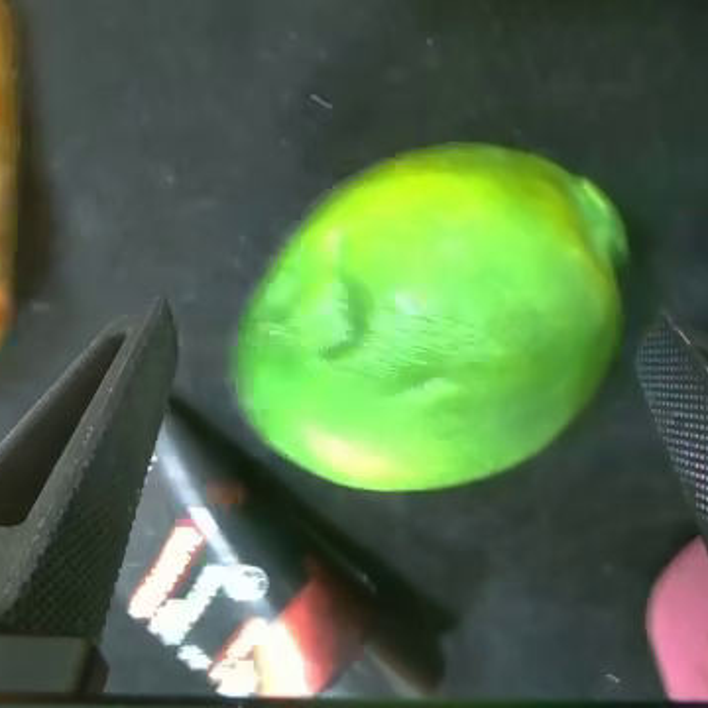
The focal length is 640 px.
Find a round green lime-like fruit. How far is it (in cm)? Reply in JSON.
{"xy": [431, 323], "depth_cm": 10.1}
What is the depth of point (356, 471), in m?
0.12
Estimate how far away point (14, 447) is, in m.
0.09
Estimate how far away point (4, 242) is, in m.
0.16
